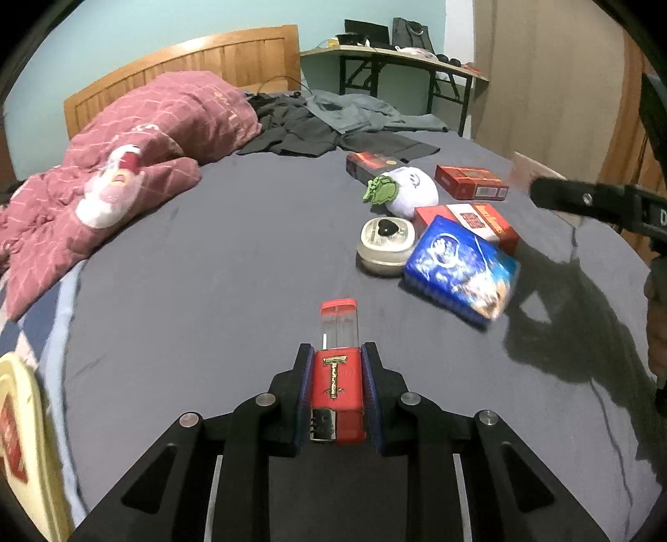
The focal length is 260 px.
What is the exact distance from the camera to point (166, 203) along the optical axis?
0.947 feet

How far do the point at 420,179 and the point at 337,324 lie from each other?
0.182 metres

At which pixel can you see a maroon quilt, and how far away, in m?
(146, 146), 0.233 m

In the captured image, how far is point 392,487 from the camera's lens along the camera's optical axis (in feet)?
0.333

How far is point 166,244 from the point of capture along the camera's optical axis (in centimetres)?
22.7

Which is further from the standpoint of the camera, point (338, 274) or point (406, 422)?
point (338, 274)

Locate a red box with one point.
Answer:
(475, 221)

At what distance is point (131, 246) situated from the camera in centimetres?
23.0

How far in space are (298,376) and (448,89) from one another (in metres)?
2.274

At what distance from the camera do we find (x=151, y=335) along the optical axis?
15.7cm

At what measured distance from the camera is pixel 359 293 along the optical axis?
186 millimetres

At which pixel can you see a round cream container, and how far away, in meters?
(386, 246), 0.182 meters

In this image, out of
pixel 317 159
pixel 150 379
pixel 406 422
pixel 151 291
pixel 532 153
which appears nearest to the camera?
pixel 406 422

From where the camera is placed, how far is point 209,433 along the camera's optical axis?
6.5 cm

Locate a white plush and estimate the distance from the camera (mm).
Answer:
(411, 192), 228 mm

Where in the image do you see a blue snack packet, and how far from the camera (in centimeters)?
[463,267], 16.8 centimeters

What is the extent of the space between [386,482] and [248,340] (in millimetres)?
118

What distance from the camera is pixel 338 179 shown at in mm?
309

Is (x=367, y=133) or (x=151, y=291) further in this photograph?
(x=367, y=133)

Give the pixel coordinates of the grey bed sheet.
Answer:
(209, 271)

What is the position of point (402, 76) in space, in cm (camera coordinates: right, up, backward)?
(48.3, 154.1, -137.2)

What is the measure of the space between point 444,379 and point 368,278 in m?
0.093

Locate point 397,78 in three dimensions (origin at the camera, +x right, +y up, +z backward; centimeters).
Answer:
(44.0, 151.0, -137.6)
